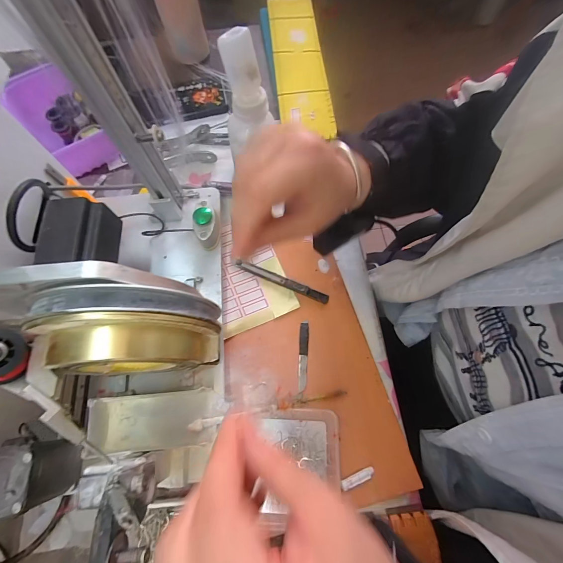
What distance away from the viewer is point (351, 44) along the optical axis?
1474mm

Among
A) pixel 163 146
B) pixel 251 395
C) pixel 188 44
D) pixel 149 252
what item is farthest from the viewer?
pixel 188 44

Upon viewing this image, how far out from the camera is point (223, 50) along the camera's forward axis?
0.29m

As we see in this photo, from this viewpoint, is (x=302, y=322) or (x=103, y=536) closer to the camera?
(x=103, y=536)

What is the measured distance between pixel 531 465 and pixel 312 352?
201 mm

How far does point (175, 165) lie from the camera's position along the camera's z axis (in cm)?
43.6

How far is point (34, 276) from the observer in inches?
6.35

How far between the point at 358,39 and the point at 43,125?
161.2 centimetres

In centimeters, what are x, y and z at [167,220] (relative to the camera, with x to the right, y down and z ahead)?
(-15.2, -8.1, 39.1)

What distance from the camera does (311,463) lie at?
30.1 cm

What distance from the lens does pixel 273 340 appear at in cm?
35.2

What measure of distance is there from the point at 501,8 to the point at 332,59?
2.757 feet

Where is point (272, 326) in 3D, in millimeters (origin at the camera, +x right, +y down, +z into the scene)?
(-11, 55, 357)

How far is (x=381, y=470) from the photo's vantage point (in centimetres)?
29.8

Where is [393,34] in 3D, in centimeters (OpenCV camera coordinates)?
(59.7, -131.4, 156.6)

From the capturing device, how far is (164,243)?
1.244 ft

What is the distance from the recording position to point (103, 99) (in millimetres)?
239

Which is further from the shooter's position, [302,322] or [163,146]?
[163,146]

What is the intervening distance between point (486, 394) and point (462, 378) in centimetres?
4.5

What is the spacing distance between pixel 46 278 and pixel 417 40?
2.17m

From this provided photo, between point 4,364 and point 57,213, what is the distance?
0.17m

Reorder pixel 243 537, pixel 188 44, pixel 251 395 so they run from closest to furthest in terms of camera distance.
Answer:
pixel 243 537, pixel 251 395, pixel 188 44

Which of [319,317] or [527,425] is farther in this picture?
[319,317]
